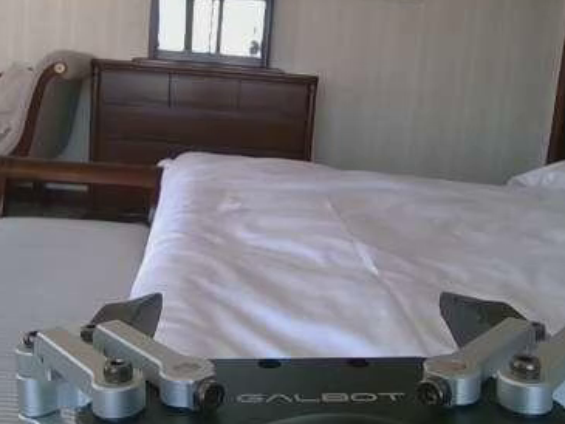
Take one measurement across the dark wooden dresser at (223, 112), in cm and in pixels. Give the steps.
True size ≈ 112.2 cm
Edges: (93, 112), (313, 112)
Size in pixels = 313 - 93 = 220 px
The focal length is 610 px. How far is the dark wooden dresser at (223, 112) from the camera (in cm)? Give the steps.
Distance from the camera = focal length * true size / size in pixels = 610 * 112.2 / 220 = 311.1 cm
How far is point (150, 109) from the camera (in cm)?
310.7
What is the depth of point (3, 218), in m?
1.552
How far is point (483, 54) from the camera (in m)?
3.690
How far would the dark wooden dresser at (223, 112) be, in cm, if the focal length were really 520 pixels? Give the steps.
Distance from the camera = focal length * true size / size in pixels = 520 * 112.2 / 220 = 265.2 cm
